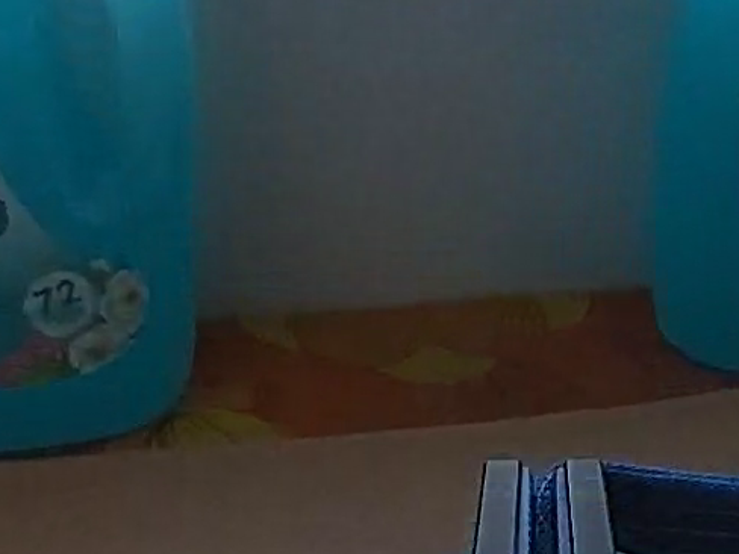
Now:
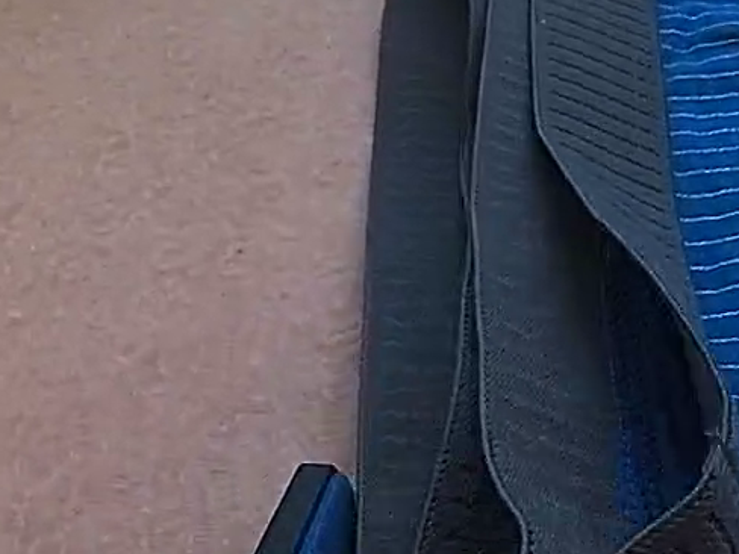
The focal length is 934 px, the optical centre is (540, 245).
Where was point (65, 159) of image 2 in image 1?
out of view
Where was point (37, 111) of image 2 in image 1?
out of view
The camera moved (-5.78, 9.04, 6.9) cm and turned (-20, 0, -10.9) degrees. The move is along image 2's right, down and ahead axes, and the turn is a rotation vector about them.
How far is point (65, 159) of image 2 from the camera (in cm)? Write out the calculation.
In image 1: out of view, so can't triangulate
Estimated depth ≈ 15.6 cm
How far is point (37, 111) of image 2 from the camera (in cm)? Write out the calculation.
In image 1: out of view, so can't triangulate
Estimated depth ≈ 16.2 cm
